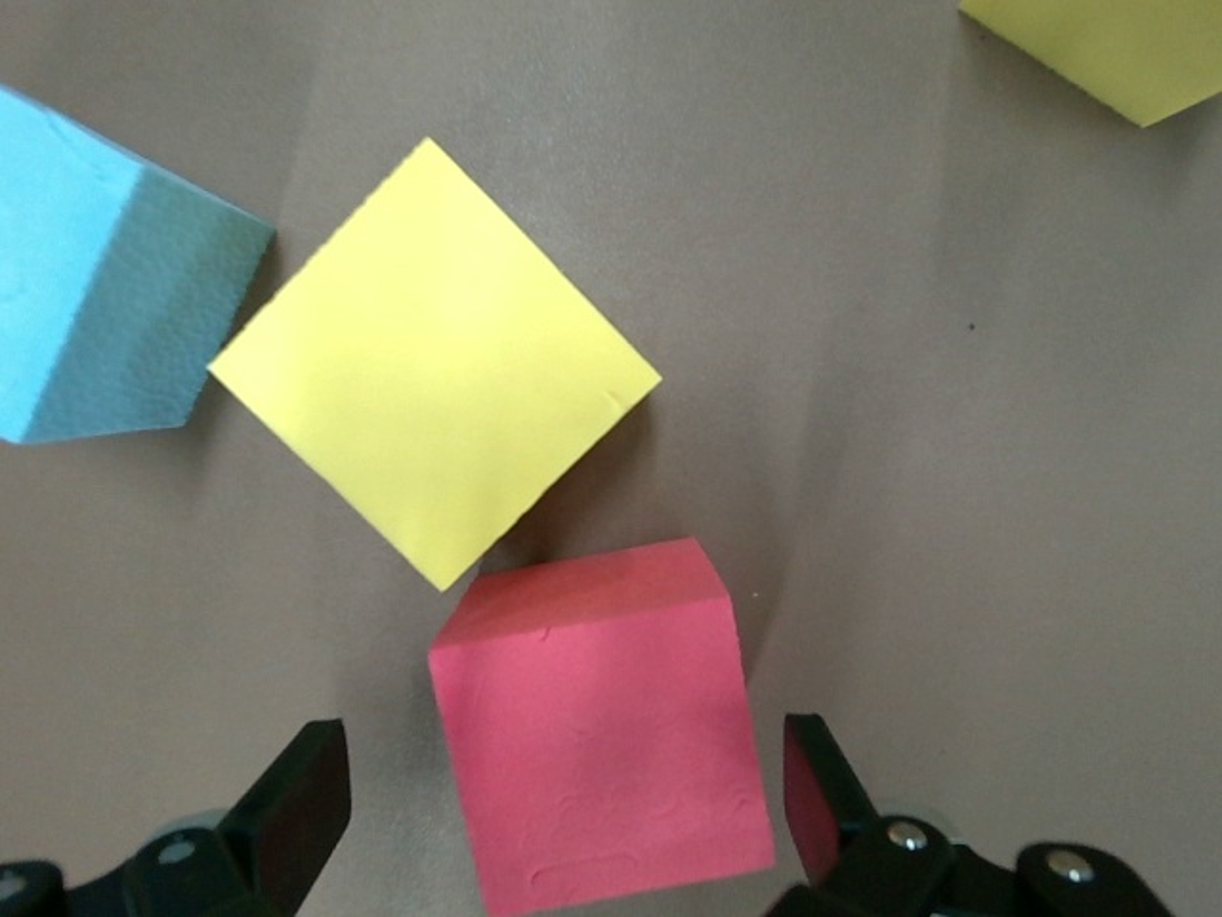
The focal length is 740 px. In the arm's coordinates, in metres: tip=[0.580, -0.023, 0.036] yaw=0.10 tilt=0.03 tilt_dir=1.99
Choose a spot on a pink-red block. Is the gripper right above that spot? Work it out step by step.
Pink-red block: pixel (592, 692)
Spot straight below the gripper: (566, 730)
Gap right in the picture ≈ 0.007 m
Gap up in the picture ≈ 0.015 m
Picture right, in the arm's axes = (cos(yaw), sin(yaw)) = (cos(0.10), sin(0.10)) = (0.995, 0.100)
Picture up, in the arm's axes = (-sin(yaw), cos(yaw)) = (-0.100, 0.995)
Move = gap right × picture right + gap up × picture up = 0.007 × (0.995, 0.100) + 0.015 × (-0.100, 0.995) = (0.005, 0.016) m
Goal = tip + move = (0.580, -0.023) + (0.005, 0.016) = (0.585, -0.007) m
Distance to move = √(0.005² + 0.016²) = 0.017 m
Lined up (within 0.02 m)? 0.017 < 0.02, so yes
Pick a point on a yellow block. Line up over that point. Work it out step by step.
Yellow block: pixel (430, 363)
Spot straight below the gripper: (566, 730)
Gap right in the picture ≈ -0.023 m
Gap up in the picture ≈ 0.081 m
Picture right, in the arm's axes = (cos(yaw), sin(yaw)) = (cos(0.10), sin(0.10)) = (0.995, 0.100)
Picture up, in the arm's axes = (-sin(yaw), cos(yaw)) = (-0.100, 0.995)
Move = gap right × picture right + gap up × picture up = -0.023 × (0.995, 0.100) + 0.081 × (-0.100, 0.995) = (-0.031, 0.078) m
Goal = tip + move = (0.580, -0.023) + (-0.031, 0.078) = (0.549, 0.055) m
Distance to move = √((-0.031)² + 0.078²) = 0.084 m
Lined up to begin with (within 0.02 m)? 0.084 ≥ 0.02, so no
